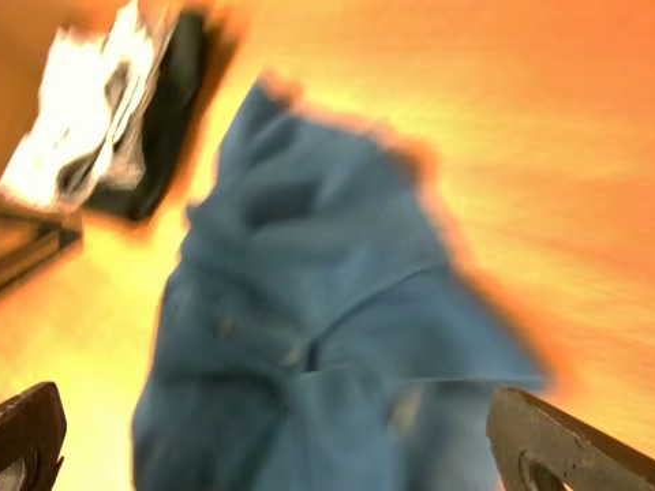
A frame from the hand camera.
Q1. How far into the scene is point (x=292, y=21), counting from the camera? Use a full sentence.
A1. The depth at point (x=292, y=21) is 44.8 cm.

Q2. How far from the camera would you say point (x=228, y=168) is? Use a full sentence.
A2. The range from the camera to point (x=228, y=168) is 39.1 cm.

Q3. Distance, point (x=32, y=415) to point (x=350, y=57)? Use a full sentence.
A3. From point (x=32, y=415) to point (x=350, y=57) it is 38.3 cm.

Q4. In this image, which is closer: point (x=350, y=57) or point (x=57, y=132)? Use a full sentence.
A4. Out of point (x=350, y=57) and point (x=57, y=132), closest to the camera is point (x=350, y=57).

